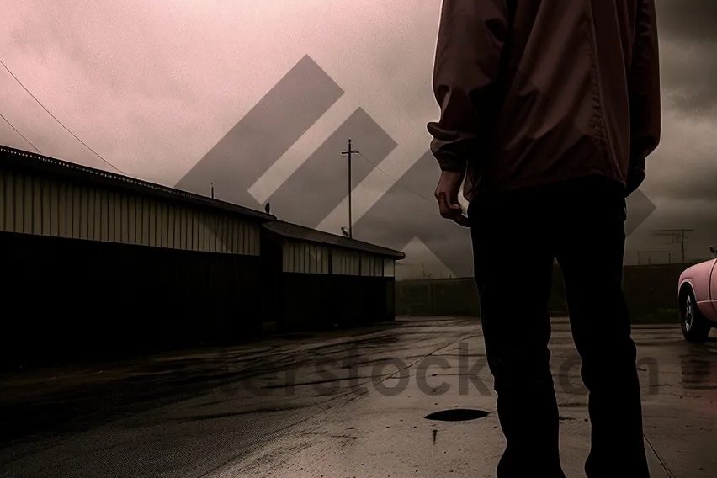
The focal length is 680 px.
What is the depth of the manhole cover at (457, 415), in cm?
389.1
